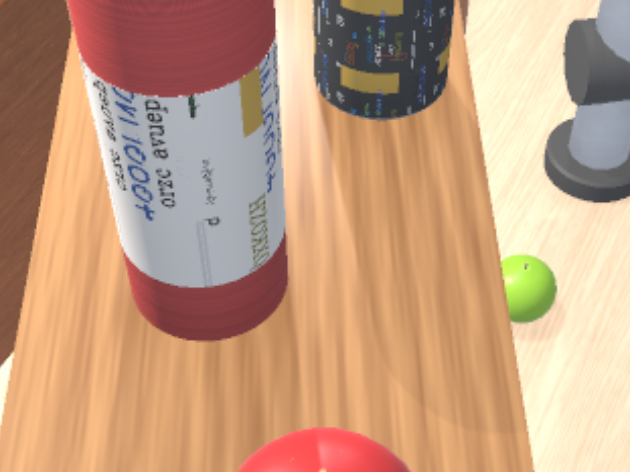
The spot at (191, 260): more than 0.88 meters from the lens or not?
no
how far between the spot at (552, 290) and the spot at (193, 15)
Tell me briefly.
About 0.939 meters, straight-line.
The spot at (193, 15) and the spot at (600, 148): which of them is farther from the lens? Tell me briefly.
The spot at (600, 148) sits farther back.
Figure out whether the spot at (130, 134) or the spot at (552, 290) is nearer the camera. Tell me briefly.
It looks like the spot at (130, 134) is nearer.
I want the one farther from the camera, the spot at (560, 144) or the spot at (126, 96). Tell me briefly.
The spot at (560, 144), by depth.
